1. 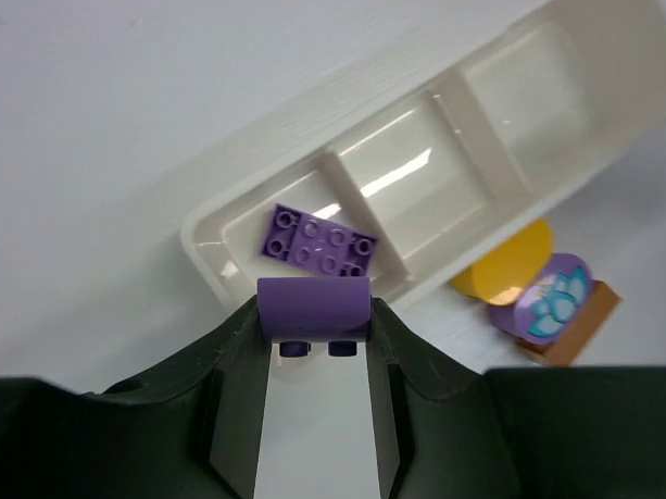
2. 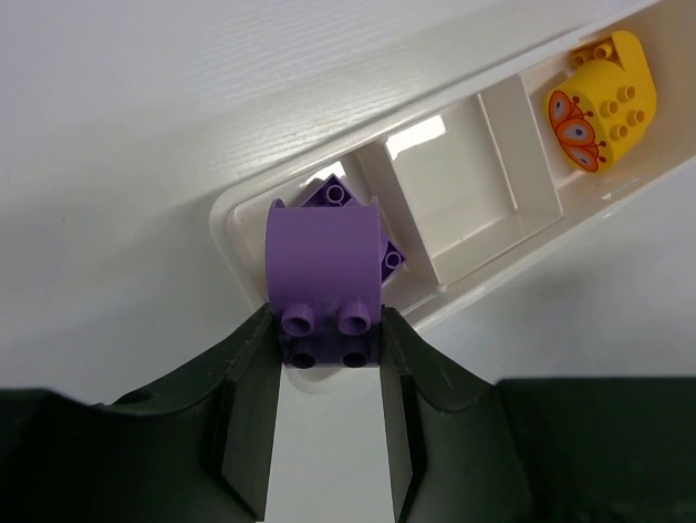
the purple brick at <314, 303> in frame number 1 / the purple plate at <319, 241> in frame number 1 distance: 12.2 centimeters.
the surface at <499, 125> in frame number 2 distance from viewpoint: 25.7 centimeters.
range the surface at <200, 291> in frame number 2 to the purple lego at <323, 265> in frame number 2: 12.3 centimeters.
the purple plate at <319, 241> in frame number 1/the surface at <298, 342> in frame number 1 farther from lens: The purple plate at <319, 241> in frame number 1.
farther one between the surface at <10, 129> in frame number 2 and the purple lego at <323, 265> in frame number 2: The surface at <10, 129> in frame number 2.
